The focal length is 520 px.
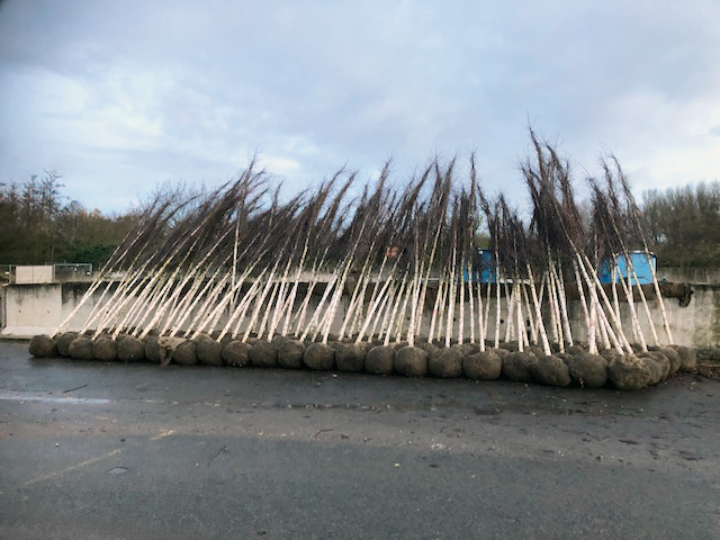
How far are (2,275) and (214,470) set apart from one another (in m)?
25.0

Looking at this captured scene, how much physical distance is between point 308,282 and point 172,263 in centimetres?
327

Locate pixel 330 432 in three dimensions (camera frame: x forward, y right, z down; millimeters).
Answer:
(5477, -313, 1706)

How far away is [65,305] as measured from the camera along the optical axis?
1337 centimetres

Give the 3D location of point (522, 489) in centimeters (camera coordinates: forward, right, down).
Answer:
(398, 124, 168)

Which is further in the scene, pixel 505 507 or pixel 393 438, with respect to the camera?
pixel 393 438

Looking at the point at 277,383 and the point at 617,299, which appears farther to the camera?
the point at 617,299

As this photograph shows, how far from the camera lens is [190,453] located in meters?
4.78

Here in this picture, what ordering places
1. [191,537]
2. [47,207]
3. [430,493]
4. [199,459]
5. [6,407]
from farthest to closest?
[47,207]
[6,407]
[199,459]
[430,493]
[191,537]

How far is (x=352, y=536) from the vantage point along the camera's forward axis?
130 inches

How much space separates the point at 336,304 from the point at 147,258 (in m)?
4.90

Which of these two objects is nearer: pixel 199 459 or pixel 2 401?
pixel 199 459

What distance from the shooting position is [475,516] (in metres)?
3.54

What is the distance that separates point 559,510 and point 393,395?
12.1 ft

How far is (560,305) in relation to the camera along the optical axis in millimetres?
10102

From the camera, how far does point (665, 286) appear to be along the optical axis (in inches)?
389

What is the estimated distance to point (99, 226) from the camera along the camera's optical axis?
3597 cm

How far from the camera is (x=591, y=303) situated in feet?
29.9

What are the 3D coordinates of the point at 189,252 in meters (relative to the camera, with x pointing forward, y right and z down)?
(12.12, -3.96, -0.41)

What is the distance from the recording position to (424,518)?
3.53m

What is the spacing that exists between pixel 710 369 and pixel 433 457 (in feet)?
21.0

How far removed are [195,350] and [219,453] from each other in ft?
16.7

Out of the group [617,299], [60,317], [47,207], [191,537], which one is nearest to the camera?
[191,537]
